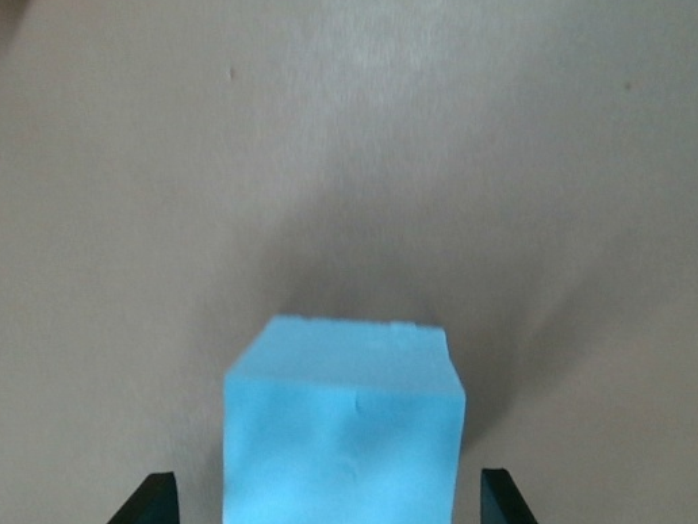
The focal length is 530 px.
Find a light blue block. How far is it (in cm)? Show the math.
Position in the image: (344, 420)
Edge pixels: (225, 451), (456, 471)
Size in the image = sqrt((456 - 225)^2 + (471 - 451)^2) = 232 px
Real size ≈ 5.8 cm
Distance = focal length * real size / size in the image = 530 * 5.8 / 232 = 13.2 cm
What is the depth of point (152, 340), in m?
0.186
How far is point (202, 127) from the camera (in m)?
0.171
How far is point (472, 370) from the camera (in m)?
0.183
